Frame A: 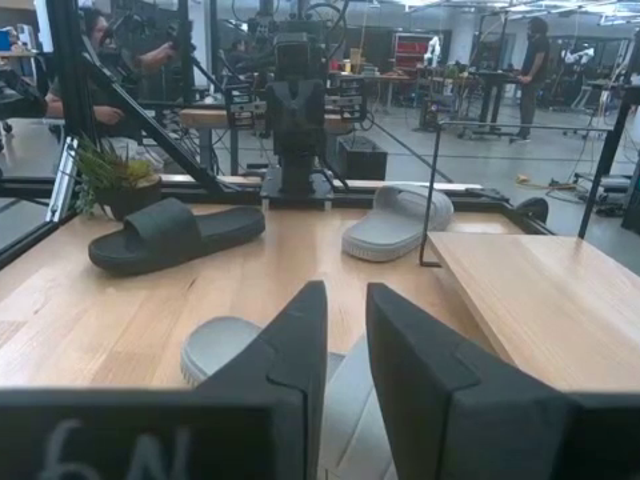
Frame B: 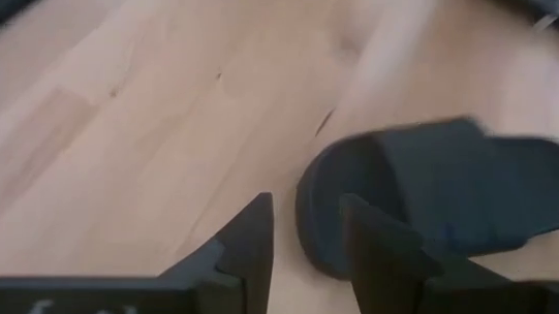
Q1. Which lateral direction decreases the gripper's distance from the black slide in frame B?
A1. Right

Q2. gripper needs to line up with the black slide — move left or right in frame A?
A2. Left

